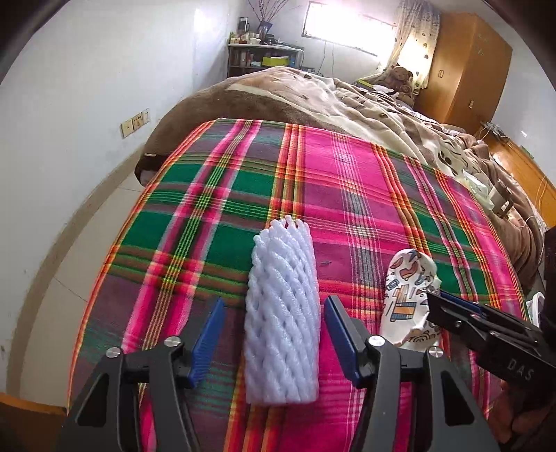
### Depth to the surface at (105, 319), please. Roughly is fine.
Looks like 10 cm.

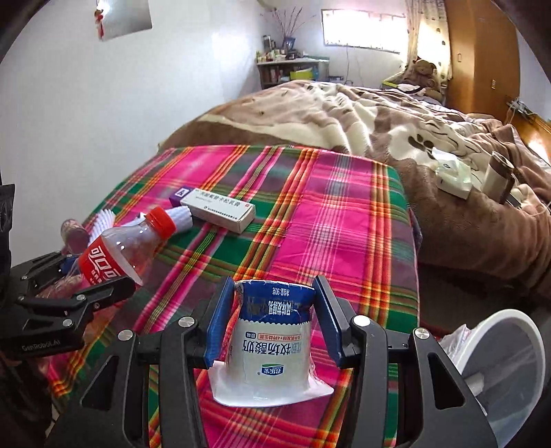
### Depth to the surface at (215, 98), please. Roughly is fine.
Looks like 153 cm.

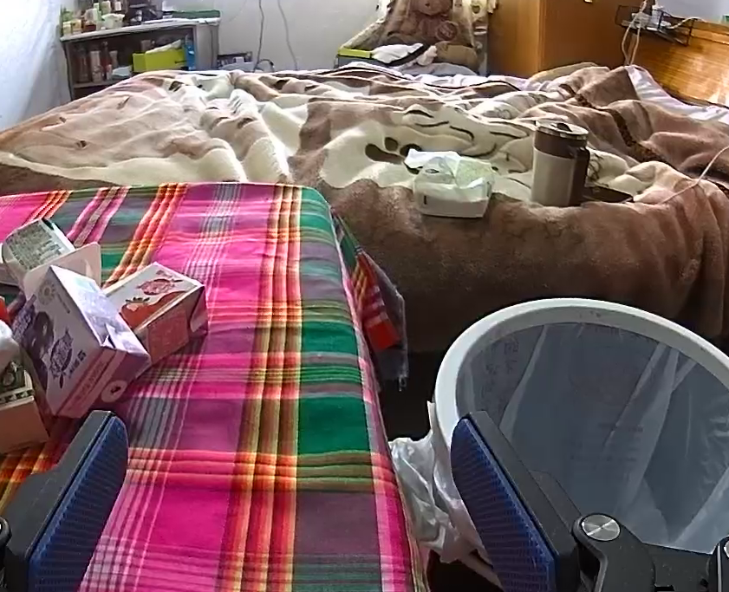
### Depth to the flask at (557, 162), please. Roughly is fine.
Looks like 74 cm.

